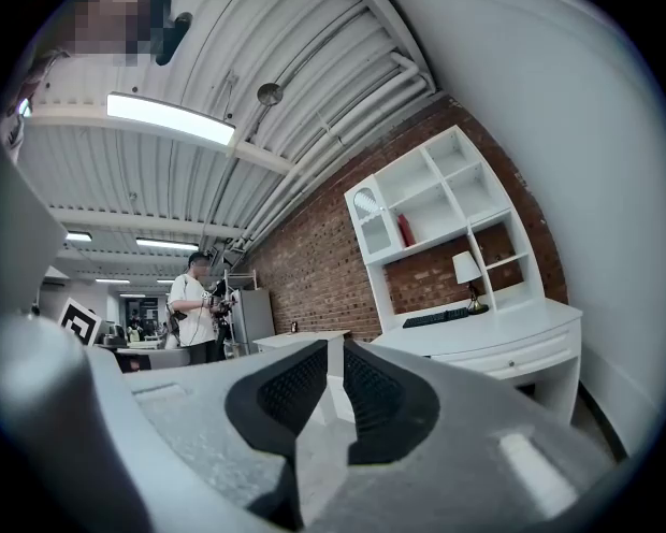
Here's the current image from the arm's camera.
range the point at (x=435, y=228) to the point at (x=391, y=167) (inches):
22.1
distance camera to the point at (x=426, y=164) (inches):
41.0
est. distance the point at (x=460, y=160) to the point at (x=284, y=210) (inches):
85.2
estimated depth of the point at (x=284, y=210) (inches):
89.2
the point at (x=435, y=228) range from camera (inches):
41.7
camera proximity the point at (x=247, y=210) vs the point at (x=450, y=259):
point at (x=450, y=259)
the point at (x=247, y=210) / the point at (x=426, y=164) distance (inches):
109.3
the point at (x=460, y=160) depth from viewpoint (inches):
35.1
